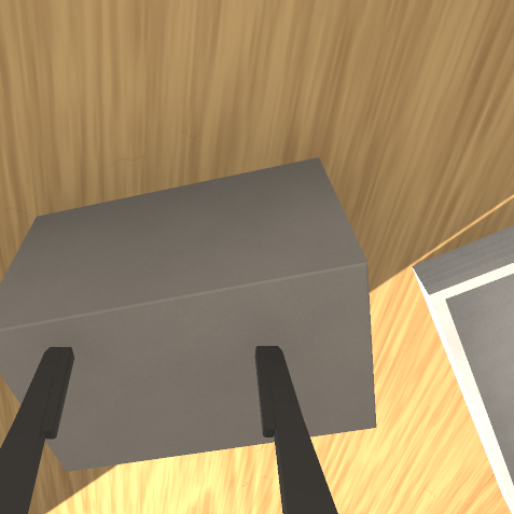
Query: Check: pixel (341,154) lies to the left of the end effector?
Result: no
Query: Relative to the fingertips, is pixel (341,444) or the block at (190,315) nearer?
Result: the block at (190,315)
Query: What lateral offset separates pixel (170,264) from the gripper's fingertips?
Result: right: 1 mm
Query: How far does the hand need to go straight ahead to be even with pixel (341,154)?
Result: 60 mm
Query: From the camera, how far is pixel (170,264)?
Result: 120 mm
